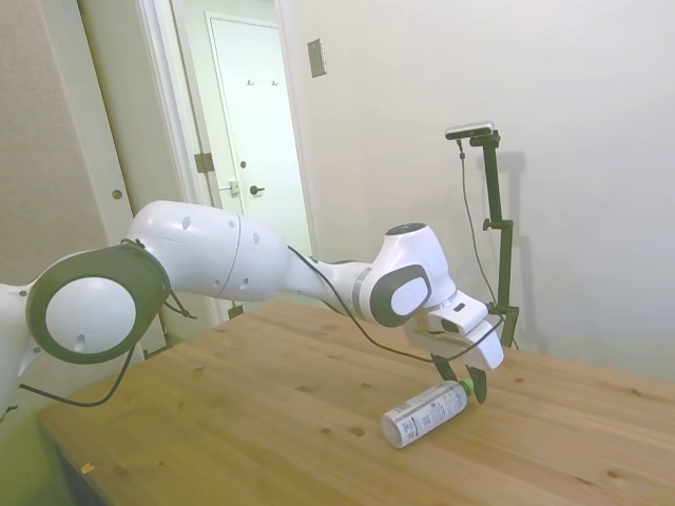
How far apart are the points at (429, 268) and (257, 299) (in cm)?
27.6
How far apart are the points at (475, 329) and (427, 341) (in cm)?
12.5
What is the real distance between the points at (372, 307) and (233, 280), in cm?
21.6
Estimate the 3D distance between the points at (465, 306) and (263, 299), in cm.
32.9
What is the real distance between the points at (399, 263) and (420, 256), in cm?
3.9
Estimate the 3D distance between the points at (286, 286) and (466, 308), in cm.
28.5
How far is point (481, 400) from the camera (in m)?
0.721
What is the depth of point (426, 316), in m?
0.674
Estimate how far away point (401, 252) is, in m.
0.629
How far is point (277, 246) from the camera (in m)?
0.503
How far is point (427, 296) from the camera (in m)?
0.625
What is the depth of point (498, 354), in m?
0.647
